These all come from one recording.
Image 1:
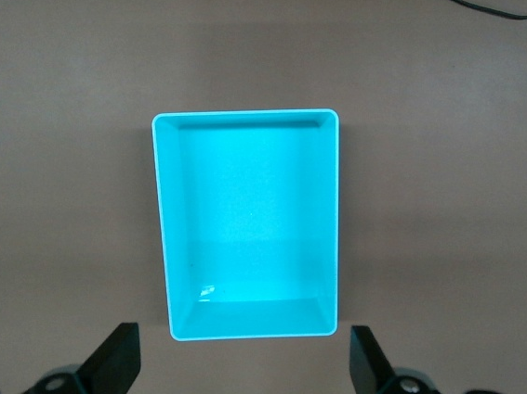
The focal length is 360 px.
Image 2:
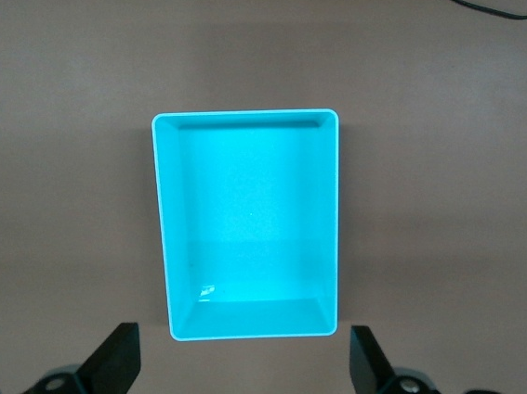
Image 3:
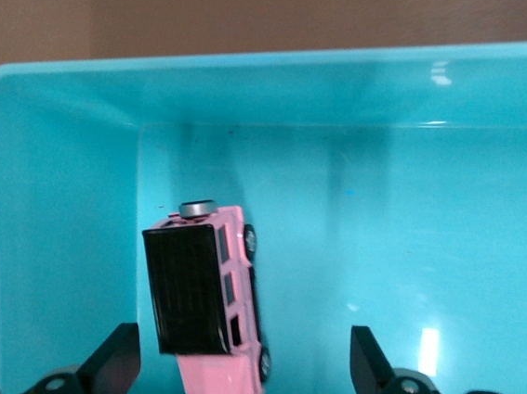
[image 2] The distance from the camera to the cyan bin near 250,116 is 482 mm.
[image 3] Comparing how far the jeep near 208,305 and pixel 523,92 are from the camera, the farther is the jeep near 208,305.
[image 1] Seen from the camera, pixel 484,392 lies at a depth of 98 mm.
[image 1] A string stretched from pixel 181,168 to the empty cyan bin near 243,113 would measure 166 mm.
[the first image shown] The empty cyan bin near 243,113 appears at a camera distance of 460 mm.
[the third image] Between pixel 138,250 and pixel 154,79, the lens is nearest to pixel 154,79.
